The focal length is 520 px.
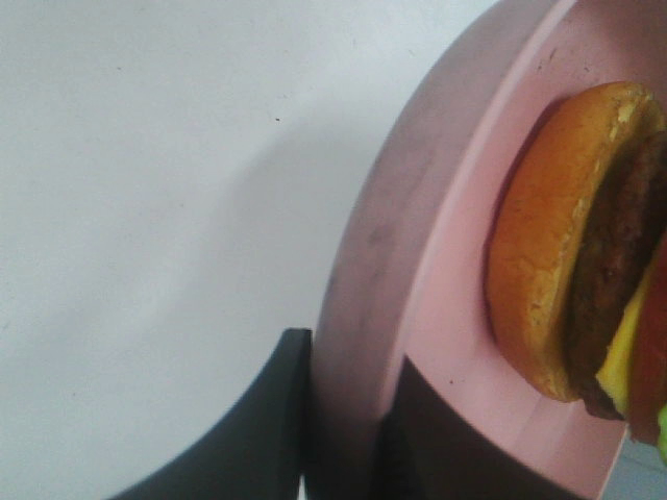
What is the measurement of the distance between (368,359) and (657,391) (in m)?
0.08

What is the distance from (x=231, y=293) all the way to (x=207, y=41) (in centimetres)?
12.3

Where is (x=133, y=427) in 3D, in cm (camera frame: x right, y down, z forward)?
(-8.9, 8.8, 23.4)

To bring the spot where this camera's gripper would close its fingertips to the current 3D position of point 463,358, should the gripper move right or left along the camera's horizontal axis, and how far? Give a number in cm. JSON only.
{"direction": "right", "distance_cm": 3.8}

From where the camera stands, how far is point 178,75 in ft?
0.78

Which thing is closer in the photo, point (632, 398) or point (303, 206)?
point (632, 398)

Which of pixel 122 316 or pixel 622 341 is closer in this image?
pixel 622 341

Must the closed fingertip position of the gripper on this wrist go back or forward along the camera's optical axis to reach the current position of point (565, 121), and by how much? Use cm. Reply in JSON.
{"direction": "forward", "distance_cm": 2.3}

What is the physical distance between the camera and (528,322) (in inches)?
5.41

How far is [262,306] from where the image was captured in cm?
27.9

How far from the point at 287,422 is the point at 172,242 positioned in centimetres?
17.8

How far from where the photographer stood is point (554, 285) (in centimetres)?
13.5

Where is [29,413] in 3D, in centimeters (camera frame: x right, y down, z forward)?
(-11.8, 7.2, 20.5)

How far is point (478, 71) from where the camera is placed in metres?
0.09

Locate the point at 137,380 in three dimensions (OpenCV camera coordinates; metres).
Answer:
(-0.088, 0.067, 0.233)

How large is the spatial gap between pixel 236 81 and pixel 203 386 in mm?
151

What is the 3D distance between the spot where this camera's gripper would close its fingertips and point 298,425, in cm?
3.5

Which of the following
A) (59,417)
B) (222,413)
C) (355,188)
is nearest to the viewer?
(59,417)

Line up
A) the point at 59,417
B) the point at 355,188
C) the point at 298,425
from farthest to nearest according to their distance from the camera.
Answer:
the point at 355,188 → the point at 59,417 → the point at 298,425

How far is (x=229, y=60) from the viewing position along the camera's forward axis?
254 millimetres

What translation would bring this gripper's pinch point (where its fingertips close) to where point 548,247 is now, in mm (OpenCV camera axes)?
(56, -27, 15)

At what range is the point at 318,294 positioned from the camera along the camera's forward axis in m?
0.31

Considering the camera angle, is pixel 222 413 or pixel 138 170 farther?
pixel 222 413

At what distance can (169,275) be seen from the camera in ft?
0.79

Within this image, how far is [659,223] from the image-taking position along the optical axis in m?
0.13

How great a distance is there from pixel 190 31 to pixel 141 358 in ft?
0.49

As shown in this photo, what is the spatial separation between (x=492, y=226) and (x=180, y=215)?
0.489ft
